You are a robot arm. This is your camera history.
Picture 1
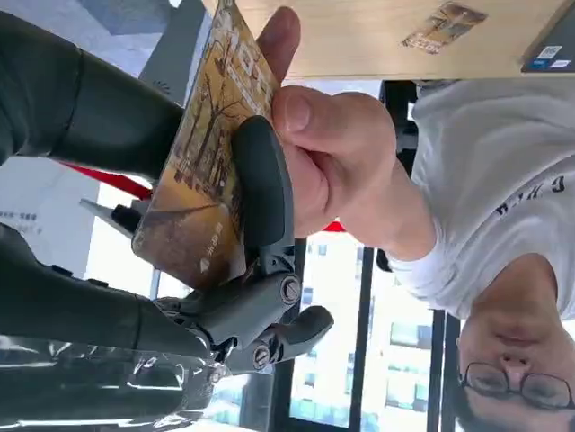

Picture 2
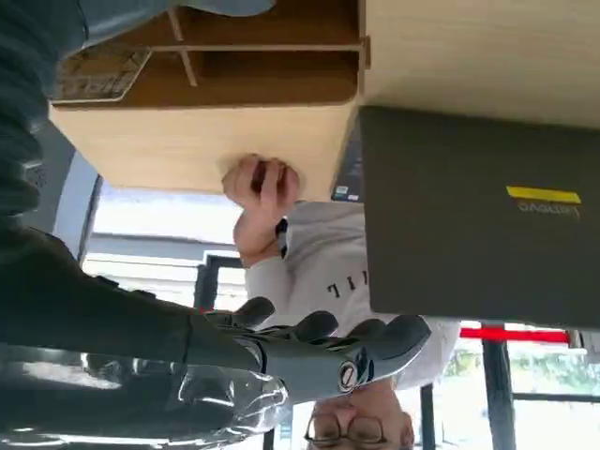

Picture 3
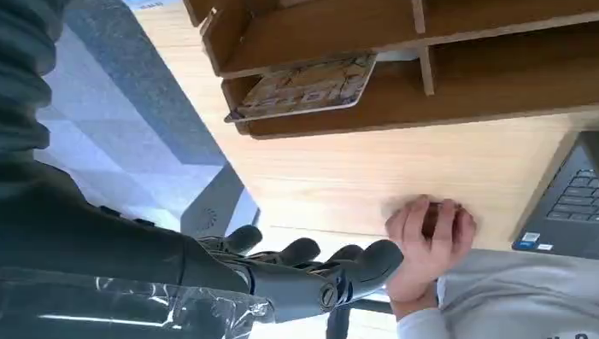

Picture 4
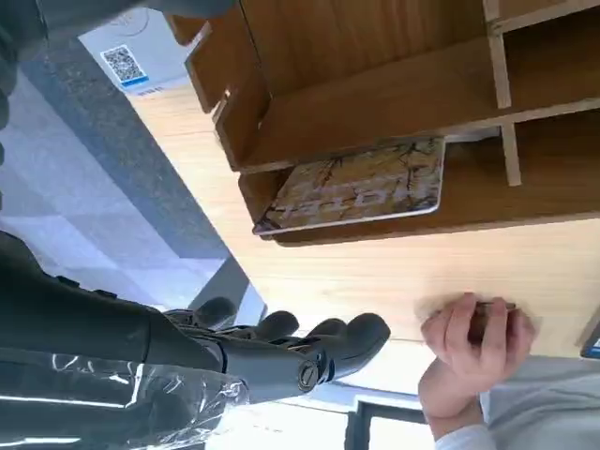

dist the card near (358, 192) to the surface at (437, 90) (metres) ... 0.06
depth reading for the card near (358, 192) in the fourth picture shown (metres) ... 0.12
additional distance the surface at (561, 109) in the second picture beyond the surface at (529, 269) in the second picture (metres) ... 0.09
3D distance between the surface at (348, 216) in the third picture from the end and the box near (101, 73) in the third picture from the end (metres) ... 0.77
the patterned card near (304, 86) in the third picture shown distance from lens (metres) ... 0.15
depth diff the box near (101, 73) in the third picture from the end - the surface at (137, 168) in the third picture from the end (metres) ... -0.43
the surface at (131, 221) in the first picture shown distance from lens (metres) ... 1.08
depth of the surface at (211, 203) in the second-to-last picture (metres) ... 1.35
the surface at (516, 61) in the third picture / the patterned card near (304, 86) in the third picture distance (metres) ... 0.10
